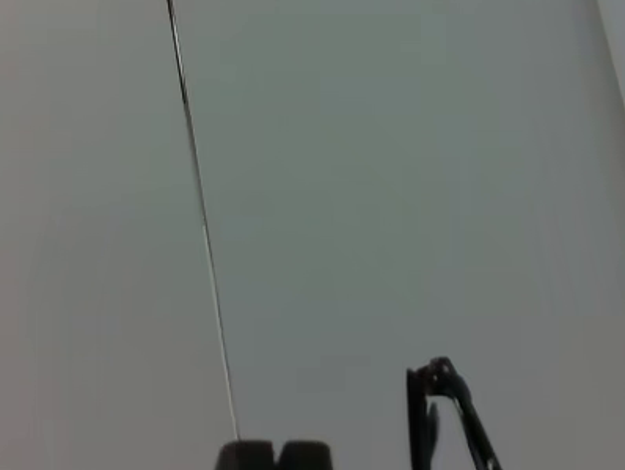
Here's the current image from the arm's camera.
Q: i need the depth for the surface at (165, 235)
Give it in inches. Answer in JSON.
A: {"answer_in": 30}
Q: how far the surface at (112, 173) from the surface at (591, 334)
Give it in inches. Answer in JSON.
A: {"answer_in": 17}
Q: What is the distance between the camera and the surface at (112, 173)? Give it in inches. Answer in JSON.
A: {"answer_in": 30}
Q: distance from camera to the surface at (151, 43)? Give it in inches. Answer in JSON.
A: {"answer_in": 31}
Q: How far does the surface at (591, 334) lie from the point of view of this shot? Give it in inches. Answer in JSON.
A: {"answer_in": 32}
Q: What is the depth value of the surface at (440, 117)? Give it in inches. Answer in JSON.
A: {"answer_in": 33}
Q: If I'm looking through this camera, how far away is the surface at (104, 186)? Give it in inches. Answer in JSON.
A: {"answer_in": 30}
